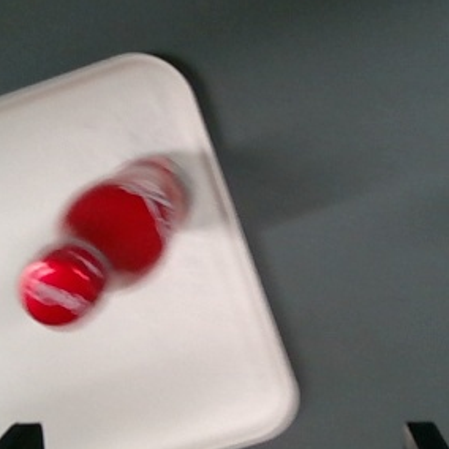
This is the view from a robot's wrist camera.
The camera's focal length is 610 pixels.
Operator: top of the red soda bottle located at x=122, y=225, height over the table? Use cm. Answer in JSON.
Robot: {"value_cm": 16.5}
